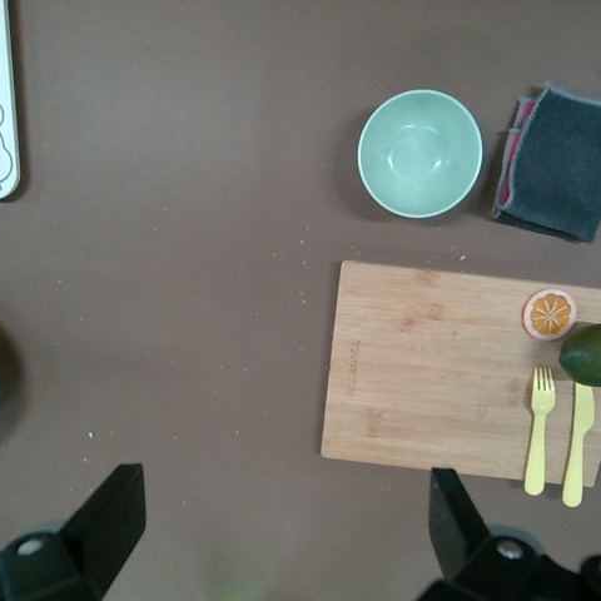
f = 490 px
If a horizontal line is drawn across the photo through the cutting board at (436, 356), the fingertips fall below it.
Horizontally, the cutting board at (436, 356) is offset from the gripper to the right.
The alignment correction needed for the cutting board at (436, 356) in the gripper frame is 14 cm right and 5 cm down.
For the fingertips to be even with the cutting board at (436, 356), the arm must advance 38 cm.
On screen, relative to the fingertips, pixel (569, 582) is lower.
